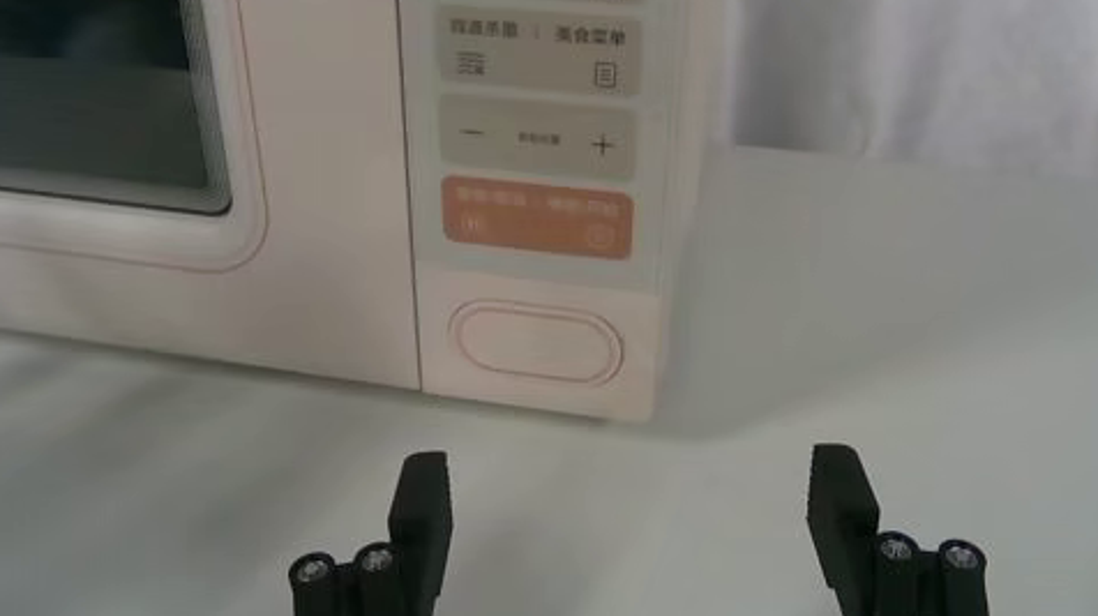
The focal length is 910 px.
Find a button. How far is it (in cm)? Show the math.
Pixel: (520, 340)
Edges: (450, 332), (621, 351)
Size in pixels = √((621 - 450)² + (351 - 332)²) = 172 px
True size ≈ 5.7 cm
Distance from the camera = focal length × true size / size in pixels = 910 × 5.7 / 172 = 30.2 cm
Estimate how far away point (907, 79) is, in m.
0.600
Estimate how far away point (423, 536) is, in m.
0.154
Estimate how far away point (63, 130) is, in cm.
30.1
